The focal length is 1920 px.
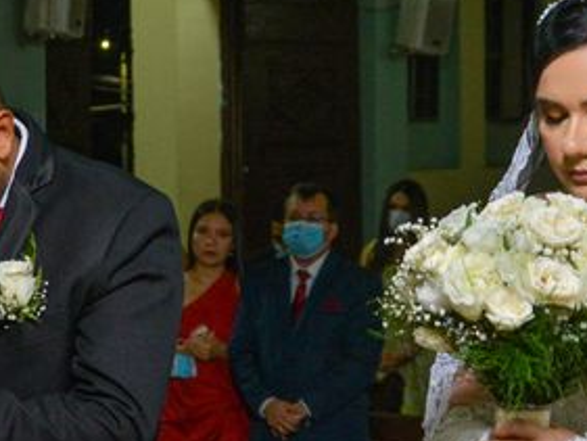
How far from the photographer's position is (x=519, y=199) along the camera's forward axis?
10.6 feet

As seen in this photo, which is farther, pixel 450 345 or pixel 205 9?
pixel 205 9

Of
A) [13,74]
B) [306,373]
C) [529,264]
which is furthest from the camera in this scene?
[13,74]

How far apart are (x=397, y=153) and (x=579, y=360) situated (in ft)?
41.2

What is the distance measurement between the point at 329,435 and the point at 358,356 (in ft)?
1.13

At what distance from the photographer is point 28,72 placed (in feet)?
38.4

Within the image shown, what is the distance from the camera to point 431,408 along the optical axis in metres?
3.84

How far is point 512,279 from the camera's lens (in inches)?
120

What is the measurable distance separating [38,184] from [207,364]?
4.99m

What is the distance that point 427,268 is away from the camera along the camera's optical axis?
3159 millimetres

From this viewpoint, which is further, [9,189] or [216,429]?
[216,429]

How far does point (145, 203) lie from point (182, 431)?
4.95 meters

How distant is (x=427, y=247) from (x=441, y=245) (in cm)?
2

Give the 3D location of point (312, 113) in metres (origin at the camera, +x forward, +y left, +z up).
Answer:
(14.95, -0.15, 0.83)

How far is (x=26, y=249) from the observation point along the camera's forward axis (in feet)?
10.8

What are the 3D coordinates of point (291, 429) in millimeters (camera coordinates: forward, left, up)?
(7960, 11, -855)

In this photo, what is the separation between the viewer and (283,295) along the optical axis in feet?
26.6

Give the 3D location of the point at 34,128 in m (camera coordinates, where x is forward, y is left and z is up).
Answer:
(3.41, 0.46, 0.16)

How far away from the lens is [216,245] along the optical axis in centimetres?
873

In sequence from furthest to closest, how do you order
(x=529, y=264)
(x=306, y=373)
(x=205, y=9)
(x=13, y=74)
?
(x=205, y=9)
(x=13, y=74)
(x=306, y=373)
(x=529, y=264)

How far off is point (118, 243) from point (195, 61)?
1156 centimetres

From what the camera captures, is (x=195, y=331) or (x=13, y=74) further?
(x=13, y=74)

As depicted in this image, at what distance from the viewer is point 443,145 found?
16869 millimetres
